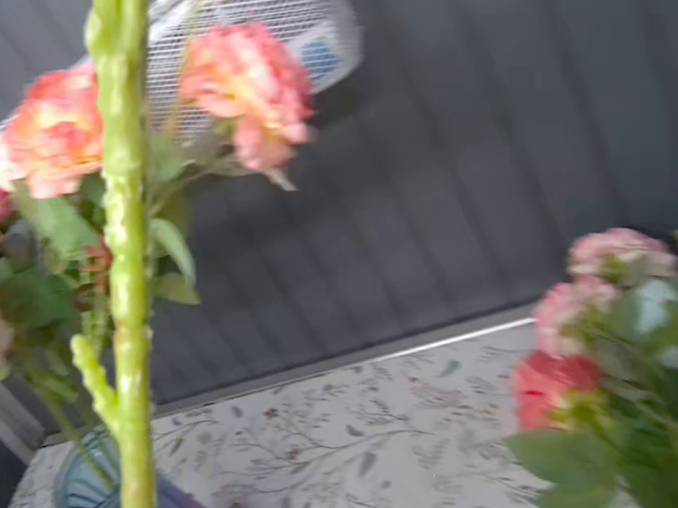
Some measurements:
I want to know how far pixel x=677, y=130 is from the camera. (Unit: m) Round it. 0.62
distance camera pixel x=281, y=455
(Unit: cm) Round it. 67
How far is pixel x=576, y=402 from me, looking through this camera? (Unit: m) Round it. 0.55
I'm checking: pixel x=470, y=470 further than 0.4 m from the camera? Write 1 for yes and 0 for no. 1
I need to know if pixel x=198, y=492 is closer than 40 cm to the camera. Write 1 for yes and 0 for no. 0
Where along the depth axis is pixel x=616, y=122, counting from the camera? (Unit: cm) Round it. 61
